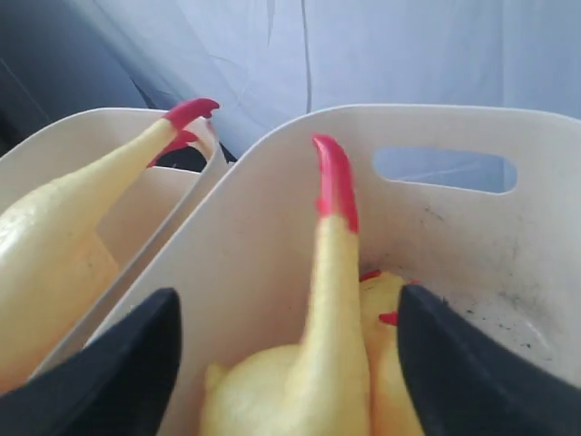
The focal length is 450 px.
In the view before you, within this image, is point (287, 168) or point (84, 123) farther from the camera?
point (84, 123)

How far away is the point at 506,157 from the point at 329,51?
0.22m

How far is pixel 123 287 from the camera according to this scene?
0.644 feet

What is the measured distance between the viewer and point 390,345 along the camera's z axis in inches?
9.50

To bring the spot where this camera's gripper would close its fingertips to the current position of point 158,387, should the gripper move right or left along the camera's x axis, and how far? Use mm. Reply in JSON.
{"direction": "left", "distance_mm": 31}

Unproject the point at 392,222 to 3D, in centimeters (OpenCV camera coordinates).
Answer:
(6.7, 1.5, 28.8)

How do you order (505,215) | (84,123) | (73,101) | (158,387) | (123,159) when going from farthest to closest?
(73,101), (84,123), (505,215), (123,159), (158,387)

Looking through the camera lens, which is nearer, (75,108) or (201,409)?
(201,409)

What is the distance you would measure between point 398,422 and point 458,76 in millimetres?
257

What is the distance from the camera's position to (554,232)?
0.22m

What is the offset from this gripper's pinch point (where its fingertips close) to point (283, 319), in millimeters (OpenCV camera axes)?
(-5, 40, 153)

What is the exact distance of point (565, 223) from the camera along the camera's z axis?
209mm

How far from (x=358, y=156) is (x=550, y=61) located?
15.7cm

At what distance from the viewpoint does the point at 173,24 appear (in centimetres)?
49.4

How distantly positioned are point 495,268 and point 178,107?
0.21 metres

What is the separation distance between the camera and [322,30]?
0.39m

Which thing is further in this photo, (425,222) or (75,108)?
(75,108)

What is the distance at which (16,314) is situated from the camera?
0.17 metres

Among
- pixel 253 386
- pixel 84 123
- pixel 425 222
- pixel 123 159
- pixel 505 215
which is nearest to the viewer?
pixel 253 386

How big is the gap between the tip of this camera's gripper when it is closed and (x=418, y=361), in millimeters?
32

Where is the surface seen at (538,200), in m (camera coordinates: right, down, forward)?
(0.121, 0.001, 0.219)

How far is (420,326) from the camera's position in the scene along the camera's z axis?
103 mm

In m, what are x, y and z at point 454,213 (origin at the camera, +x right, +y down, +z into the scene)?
(0.096, 0.008, 0.260)

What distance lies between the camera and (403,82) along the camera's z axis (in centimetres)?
37.6

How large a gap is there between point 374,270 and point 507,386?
0.25 meters

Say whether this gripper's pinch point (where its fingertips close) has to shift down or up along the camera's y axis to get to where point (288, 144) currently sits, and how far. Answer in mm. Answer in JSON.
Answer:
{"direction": "up", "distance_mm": 64}

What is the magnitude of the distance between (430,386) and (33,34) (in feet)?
3.84
